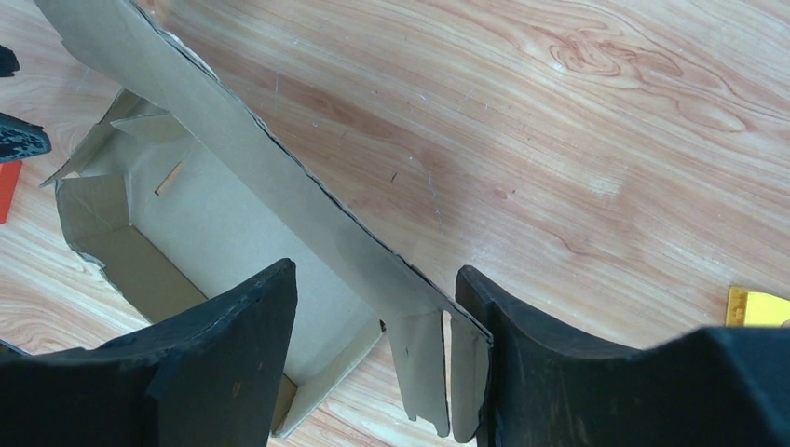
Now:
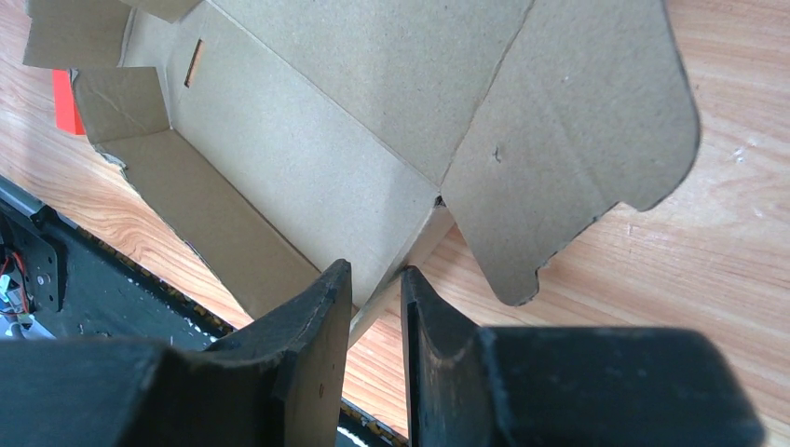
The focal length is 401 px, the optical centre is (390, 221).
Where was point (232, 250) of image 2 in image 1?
hidden
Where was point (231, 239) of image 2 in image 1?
hidden
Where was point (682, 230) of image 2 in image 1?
hidden
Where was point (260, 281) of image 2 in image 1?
hidden
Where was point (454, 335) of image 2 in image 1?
on the gripper
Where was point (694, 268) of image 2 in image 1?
hidden
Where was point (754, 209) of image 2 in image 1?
hidden
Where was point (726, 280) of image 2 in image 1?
hidden
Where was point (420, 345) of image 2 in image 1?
on the gripper
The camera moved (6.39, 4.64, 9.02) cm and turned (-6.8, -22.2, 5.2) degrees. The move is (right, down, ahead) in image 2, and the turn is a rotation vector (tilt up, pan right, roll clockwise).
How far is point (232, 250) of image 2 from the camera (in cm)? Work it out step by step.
In image 1: hidden, so can't triangulate
Depth ≈ 20.4 cm
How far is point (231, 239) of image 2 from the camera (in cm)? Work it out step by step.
In image 1: hidden, so can't triangulate
Depth ≈ 20.8 cm
